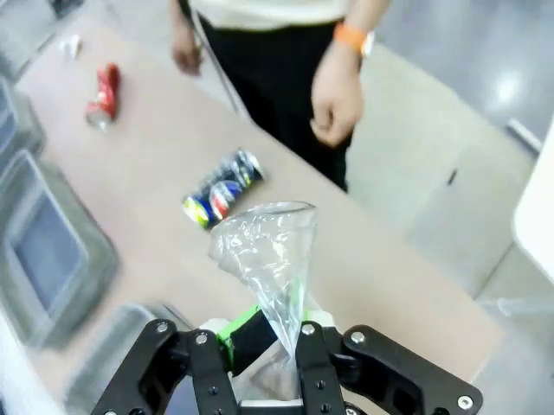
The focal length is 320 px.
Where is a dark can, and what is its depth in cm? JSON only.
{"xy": [209, 205], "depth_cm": 39.3}
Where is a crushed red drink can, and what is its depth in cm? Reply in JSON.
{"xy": [102, 107], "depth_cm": 47.6}
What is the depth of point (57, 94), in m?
0.57
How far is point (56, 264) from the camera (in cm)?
44.9
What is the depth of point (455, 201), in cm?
124.2
